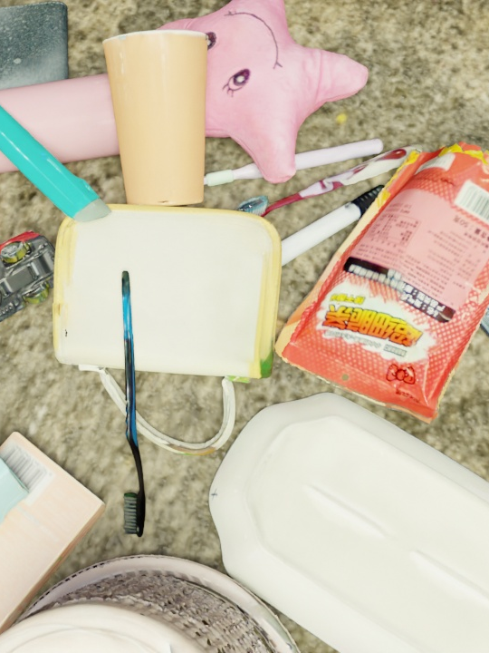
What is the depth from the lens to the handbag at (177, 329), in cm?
62.0
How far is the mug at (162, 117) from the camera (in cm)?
62.6
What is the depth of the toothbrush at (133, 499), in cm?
58.9
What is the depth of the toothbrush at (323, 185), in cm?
66.4
